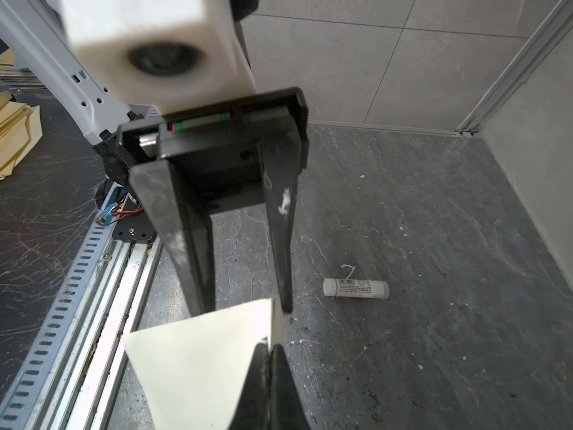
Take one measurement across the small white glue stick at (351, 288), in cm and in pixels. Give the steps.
Physical span ≈ 10.3 cm
Edges: (322, 287), (388, 290)
Span in pixels = √((388 - 322)² + (290 - 287)²) = 66 px
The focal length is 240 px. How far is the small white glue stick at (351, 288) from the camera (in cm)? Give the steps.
Distance = focal length · physical span / span in pixels = 240 · 10.3 / 66 = 37.5 cm
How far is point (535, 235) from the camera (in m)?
0.465
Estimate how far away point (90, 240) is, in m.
0.418
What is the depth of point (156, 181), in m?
0.118
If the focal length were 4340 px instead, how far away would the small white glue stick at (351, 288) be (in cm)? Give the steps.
Distance = focal length · physical span / span in pixels = 4340 · 10.3 / 66 = 677.3 cm
